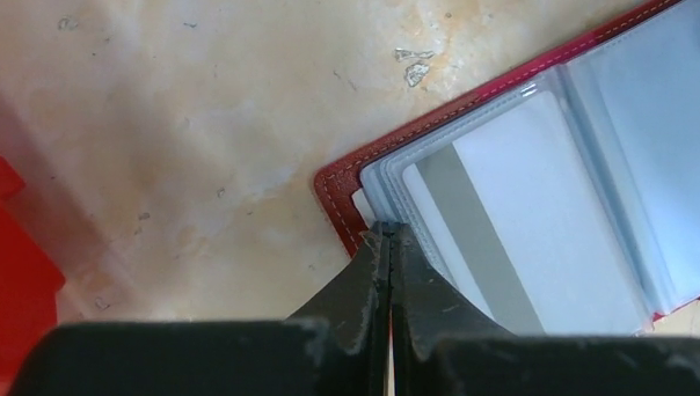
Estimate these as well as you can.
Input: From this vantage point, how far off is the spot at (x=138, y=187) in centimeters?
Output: about 14.7 cm
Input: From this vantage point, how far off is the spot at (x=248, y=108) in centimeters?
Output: about 14.6 cm
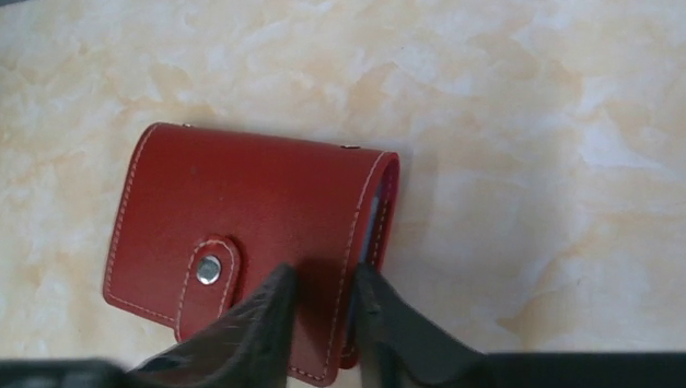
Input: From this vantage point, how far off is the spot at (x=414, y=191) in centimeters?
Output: about 16.1 cm
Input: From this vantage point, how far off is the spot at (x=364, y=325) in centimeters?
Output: about 11.0 cm
